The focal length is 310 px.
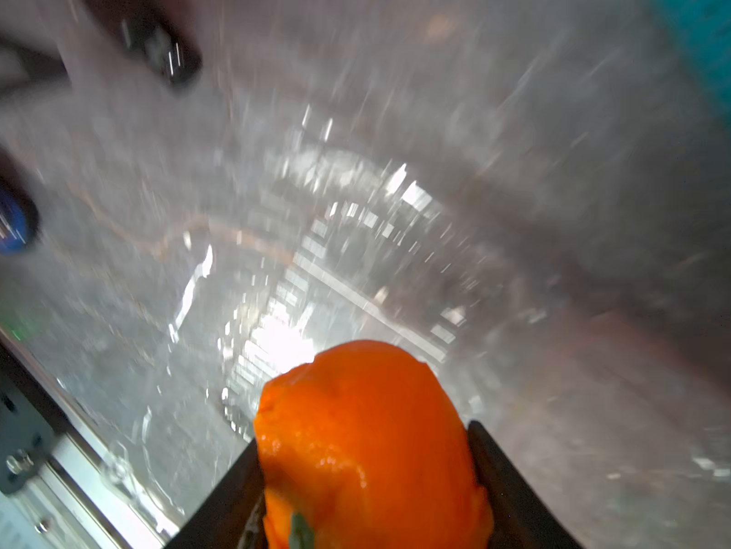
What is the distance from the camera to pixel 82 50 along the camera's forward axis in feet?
0.77

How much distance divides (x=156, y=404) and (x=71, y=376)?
0.253 ft

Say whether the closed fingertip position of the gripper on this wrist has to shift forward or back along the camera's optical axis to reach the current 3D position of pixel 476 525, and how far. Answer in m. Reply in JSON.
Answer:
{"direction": "back", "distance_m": 0.033}

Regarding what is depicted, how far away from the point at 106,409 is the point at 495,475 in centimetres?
28.9

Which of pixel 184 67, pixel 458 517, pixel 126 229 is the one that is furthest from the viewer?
pixel 126 229

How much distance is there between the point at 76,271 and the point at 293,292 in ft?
0.58

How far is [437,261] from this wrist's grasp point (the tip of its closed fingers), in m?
0.12

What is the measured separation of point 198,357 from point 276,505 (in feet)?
0.61

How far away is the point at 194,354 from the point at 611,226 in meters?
0.28

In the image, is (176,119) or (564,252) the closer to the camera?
(564,252)

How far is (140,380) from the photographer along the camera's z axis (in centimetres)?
23.2

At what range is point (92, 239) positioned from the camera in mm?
237

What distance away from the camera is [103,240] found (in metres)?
0.23

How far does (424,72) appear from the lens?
19.4 cm

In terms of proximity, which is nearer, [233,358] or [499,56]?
[499,56]

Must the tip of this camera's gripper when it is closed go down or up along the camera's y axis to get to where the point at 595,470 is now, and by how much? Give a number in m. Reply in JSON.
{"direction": "down", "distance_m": 0.060}

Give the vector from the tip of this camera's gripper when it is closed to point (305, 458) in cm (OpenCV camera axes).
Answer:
(-1.4, -1.2, -2.9)

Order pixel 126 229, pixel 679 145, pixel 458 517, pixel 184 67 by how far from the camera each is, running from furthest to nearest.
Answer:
pixel 126 229
pixel 184 67
pixel 679 145
pixel 458 517

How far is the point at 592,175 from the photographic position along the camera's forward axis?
180mm

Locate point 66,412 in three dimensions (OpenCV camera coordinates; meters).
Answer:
(-0.235, 0.101, 0.243)

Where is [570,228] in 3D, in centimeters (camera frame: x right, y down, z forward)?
(12.3, -2.6, 18.3)

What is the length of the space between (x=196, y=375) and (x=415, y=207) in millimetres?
191

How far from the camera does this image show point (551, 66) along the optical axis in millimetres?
182

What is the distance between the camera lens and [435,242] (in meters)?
0.20

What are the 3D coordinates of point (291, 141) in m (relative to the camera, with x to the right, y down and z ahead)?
(-0.050, -0.085, 0.209)

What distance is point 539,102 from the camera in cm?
18.3

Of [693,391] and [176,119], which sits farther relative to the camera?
[176,119]
